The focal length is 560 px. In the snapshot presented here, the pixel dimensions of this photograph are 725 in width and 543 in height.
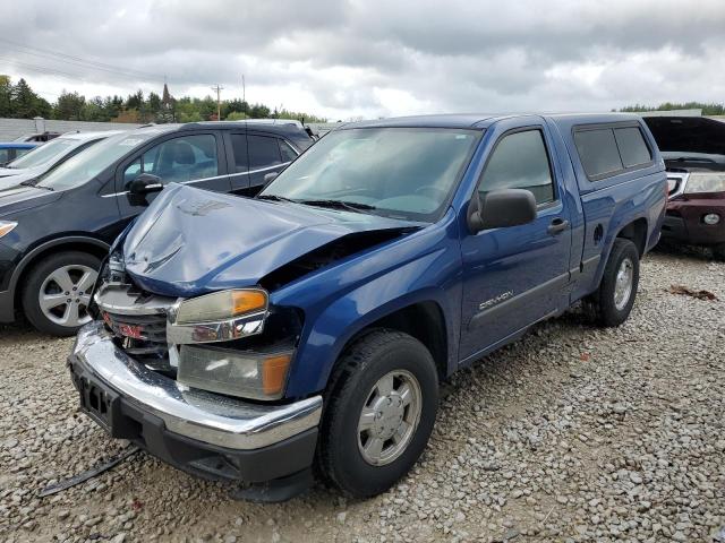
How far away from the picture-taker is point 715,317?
527 centimetres

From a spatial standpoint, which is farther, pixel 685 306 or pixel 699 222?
pixel 699 222

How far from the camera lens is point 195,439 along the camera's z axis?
2.15 meters

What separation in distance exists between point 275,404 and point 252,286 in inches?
18.6

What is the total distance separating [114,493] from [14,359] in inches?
88.3

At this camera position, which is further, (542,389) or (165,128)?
(165,128)

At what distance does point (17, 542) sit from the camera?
243cm

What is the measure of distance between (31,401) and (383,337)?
8.37 ft

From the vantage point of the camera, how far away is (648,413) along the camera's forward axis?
3.48m

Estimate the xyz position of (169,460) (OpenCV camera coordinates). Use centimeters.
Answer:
(-77, 76, 225)

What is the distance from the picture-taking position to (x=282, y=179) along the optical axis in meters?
3.83

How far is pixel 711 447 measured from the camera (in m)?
3.10

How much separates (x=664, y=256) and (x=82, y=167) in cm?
755

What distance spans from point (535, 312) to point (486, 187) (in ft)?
3.17

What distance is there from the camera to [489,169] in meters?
3.24

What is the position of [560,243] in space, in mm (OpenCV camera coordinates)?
(1295, -182, 3686)

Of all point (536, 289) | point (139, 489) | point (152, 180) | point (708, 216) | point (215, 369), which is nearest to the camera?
point (215, 369)

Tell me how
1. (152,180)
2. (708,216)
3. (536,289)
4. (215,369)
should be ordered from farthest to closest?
1. (708,216)
2. (152,180)
3. (536,289)
4. (215,369)

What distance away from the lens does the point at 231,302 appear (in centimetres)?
218

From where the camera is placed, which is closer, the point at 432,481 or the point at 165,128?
the point at 432,481

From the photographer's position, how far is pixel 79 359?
269 cm

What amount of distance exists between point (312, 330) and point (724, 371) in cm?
339

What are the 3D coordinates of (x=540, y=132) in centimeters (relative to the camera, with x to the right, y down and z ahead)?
(120, -94, 379)
